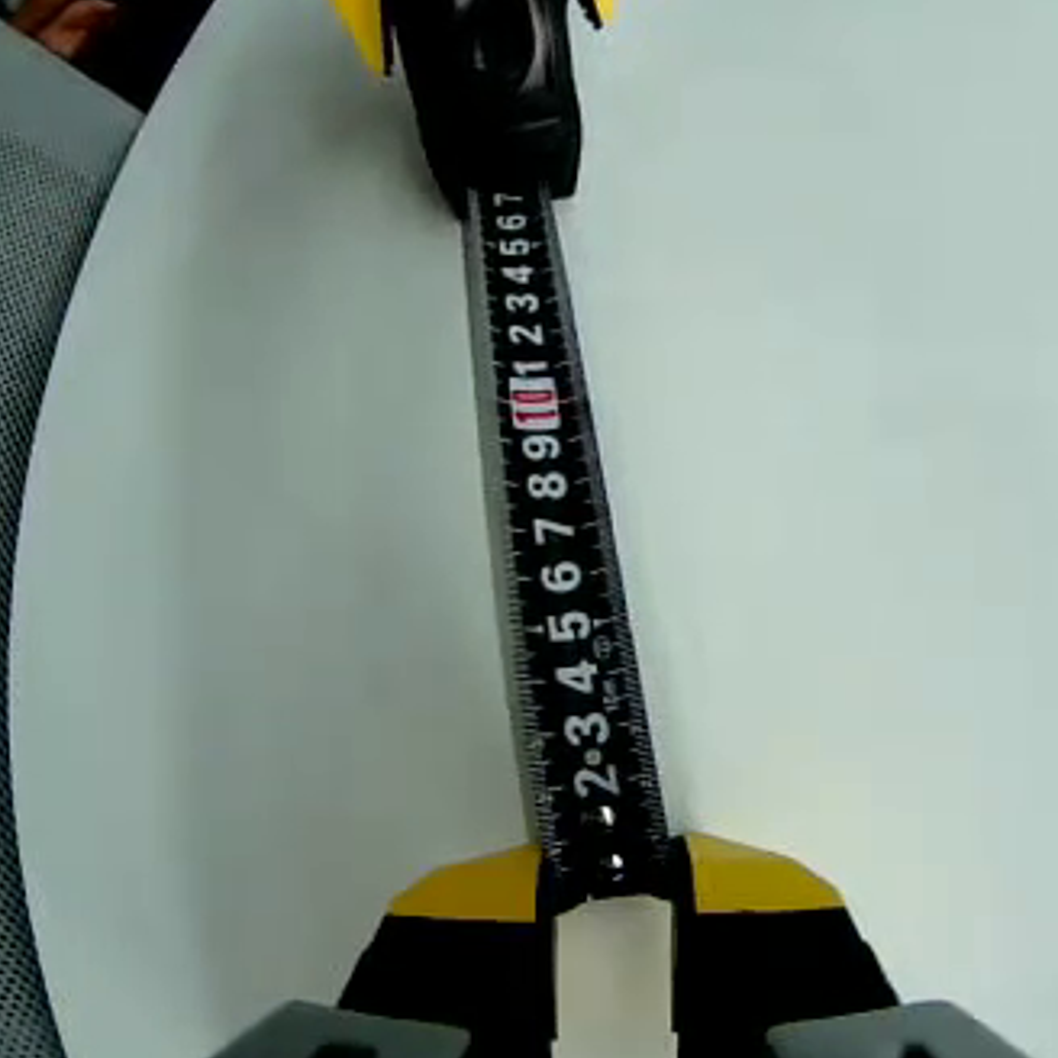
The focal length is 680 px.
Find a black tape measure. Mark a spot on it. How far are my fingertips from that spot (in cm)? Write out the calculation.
Where the fingertips would meet: pixel (644, 838), depth ≈ 12.5 cm
Black tape measure: pixel (582, 714), depth ≈ 12.4 cm
Ahead = object depth − fingertip depth = 12.4 − 12.5 = -0.1 cm
Right of the fingertips ≈ -1.2 cm
Down from the fingertips ≈ -2.7 cm
Straight-line distance = √(ahead² + right² + down²) = √((-0.1)² + (-1.2)² + (-2.7)²) = 3.0 cm
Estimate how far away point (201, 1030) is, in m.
0.109
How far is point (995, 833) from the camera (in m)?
0.121
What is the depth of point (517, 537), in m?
0.138
